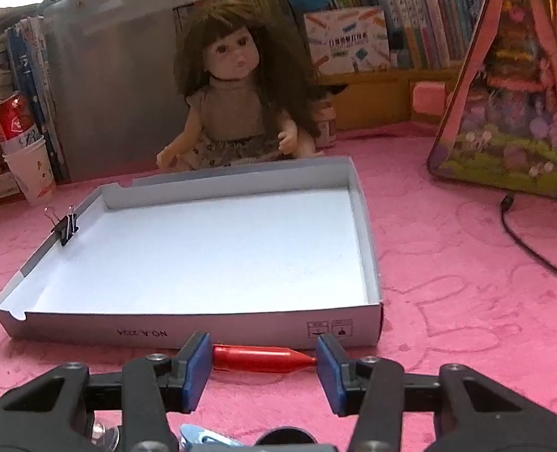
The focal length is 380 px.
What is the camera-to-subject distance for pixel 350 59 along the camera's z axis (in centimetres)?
51.9

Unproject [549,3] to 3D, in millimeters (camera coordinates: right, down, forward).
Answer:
(256, -214, 248)

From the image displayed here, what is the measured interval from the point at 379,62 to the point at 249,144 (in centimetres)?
23.3

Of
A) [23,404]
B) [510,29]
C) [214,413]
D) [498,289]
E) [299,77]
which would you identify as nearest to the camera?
[23,404]

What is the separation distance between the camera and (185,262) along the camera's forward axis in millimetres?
331

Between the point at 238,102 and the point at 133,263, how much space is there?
248 millimetres

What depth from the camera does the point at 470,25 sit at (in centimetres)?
50.6

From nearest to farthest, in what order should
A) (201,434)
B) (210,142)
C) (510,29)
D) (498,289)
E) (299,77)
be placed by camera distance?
1. (201,434)
2. (498,289)
3. (510,29)
4. (299,77)
5. (210,142)

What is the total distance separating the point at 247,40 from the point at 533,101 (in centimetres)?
33.5

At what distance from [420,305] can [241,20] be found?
0.364m

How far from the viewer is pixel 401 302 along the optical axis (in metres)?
0.257

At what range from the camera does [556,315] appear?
0.704 feet

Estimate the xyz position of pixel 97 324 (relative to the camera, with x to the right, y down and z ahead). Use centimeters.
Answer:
(-12.6, 6.8, 24.1)

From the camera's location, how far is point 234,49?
0.430 m

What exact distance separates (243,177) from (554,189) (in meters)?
0.346

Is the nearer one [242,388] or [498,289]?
[242,388]

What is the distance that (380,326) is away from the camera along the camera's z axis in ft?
0.714

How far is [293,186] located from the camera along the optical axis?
1.386ft

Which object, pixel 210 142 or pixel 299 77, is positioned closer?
pixel 299 77

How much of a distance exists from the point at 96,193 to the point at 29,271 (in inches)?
6.12

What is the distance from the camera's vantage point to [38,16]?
0.485 m

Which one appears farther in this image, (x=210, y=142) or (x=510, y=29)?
(x=210, y=142)

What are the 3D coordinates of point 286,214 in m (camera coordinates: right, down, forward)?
(0.008, -0.011, 0.378)
